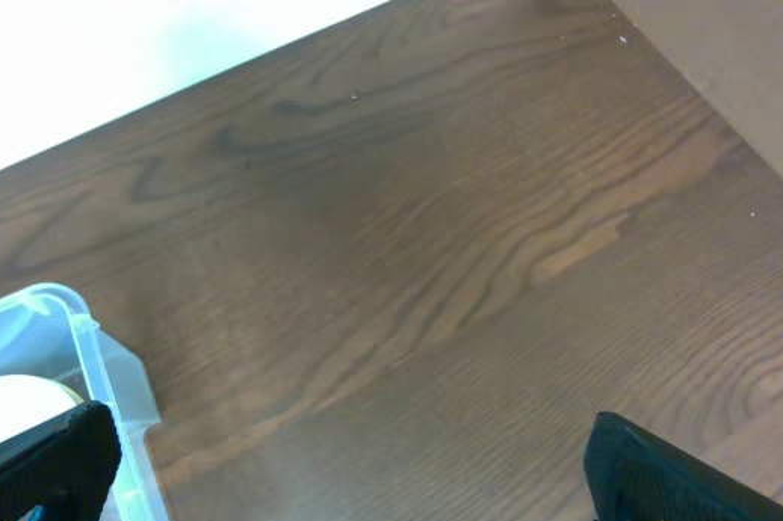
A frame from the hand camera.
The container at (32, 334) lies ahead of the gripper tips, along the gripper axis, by 8.0 in.
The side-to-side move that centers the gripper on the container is 8.3 in to the left.
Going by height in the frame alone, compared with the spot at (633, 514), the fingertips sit higher.
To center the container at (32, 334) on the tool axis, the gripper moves 8.3 in to the left and 4.1 in down.
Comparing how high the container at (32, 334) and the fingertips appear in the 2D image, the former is higher.
